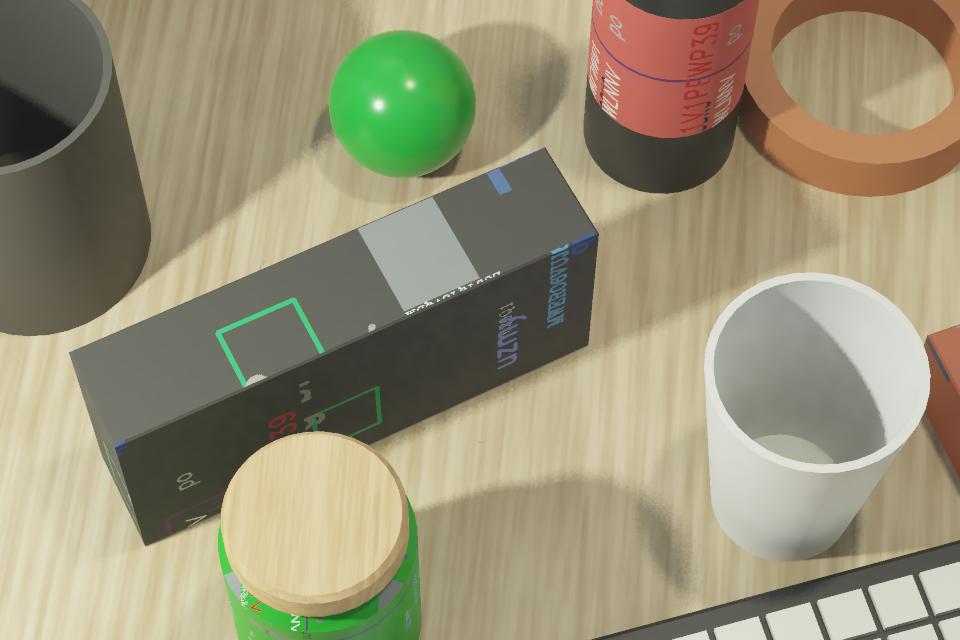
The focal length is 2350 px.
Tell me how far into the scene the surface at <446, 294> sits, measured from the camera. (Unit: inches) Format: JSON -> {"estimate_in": 31.4}
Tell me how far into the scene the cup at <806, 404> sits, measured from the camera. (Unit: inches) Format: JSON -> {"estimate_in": 33.2}
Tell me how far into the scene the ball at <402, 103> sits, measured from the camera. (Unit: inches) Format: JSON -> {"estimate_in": 34.4}
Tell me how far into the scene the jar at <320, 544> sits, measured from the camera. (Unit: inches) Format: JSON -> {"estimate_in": 29.1}
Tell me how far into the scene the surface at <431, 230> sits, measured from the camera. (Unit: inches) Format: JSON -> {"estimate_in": 31.9}
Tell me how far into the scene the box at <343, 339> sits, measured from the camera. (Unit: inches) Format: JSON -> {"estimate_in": 31.1}
